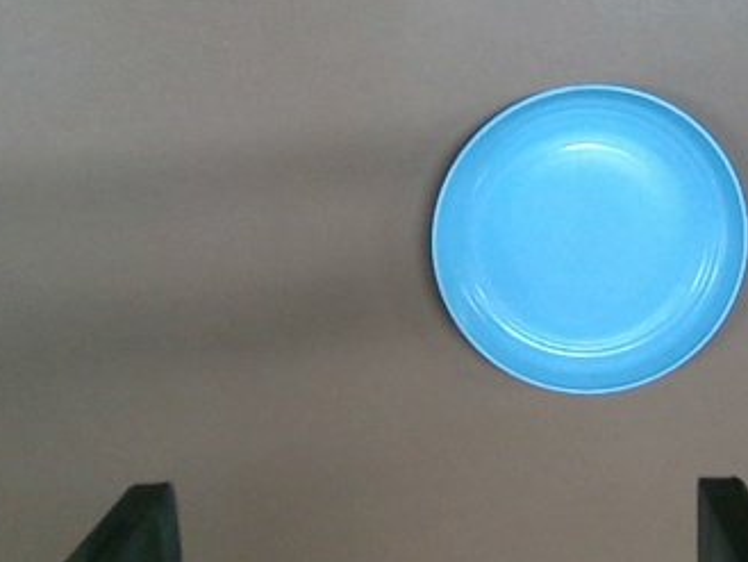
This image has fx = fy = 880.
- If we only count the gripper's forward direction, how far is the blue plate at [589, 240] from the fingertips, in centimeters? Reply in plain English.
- Approximately 41 centimeters.
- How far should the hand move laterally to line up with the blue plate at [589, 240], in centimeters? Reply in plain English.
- Something like 7 centimeters right.
